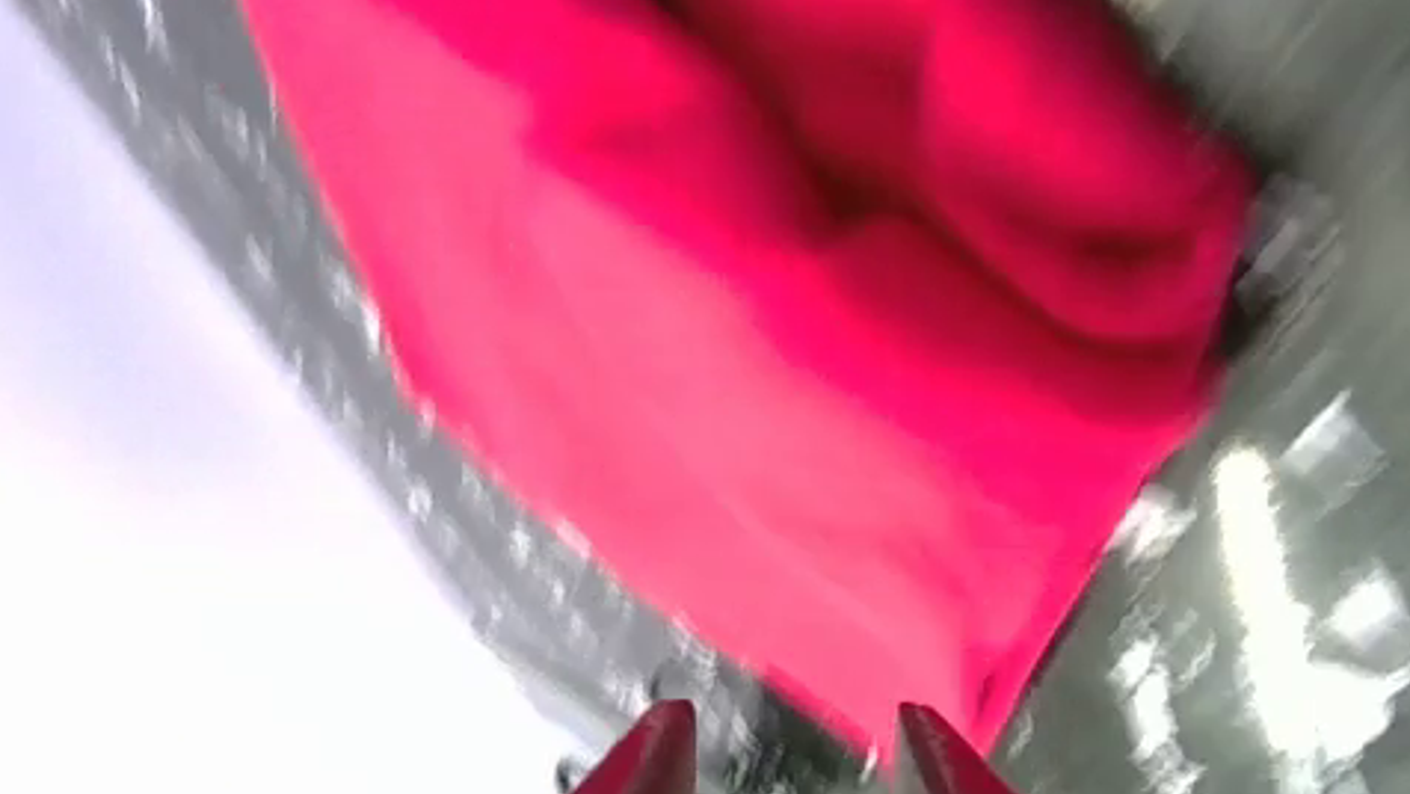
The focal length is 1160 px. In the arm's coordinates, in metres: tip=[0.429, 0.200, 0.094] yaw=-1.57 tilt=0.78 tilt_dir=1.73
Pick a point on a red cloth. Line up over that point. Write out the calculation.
Red cloth: pixel (804, 274)
Where the gripper would land: (1077, 453)
Offset right in the picture ≈ -0.047 m
Offset up in the picture ≈ 0.011 m
Picture right, in the arm's axes = (cos(yaw), sin(yaw)) = (cos(-1.57), sin(-1.57)) = (0.001, -1.000)
Picture up, in the arm's axes = (-sin(yaw), cos(yaw)) = (1.000, 0.001)
Move = offset right × picture right + offset up × picture up = -0.047 × (0.001, -1.000) + 0.011 × (1.000, 0.001) = (0.011, 0.047) m
Goal = tip + move = (0.429, 0.200) + (0.011, 0.047) = (0.440, 0.247) m
Distance to move = √(0.011² + 0.047²) = 0.048 m
Already lined up (within 0.02 m)? 0.048 ≥ 0.02, so no
